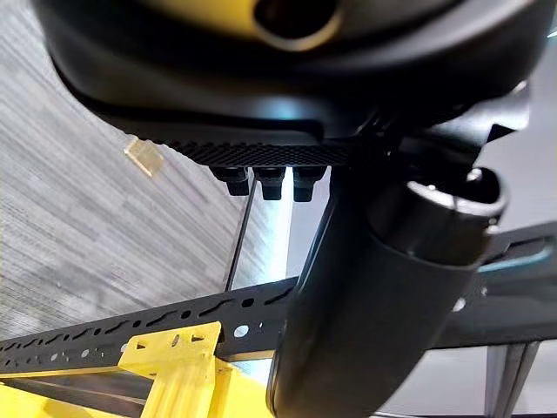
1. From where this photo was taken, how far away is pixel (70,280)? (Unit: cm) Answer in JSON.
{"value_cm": 74.4}
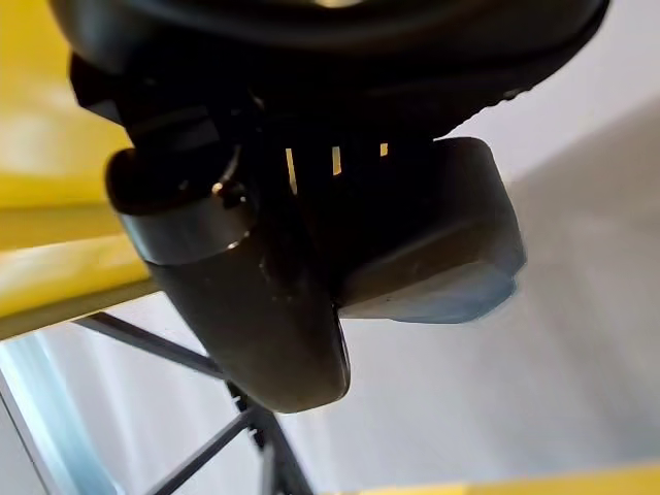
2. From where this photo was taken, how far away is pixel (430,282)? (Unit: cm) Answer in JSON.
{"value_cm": 8.3}
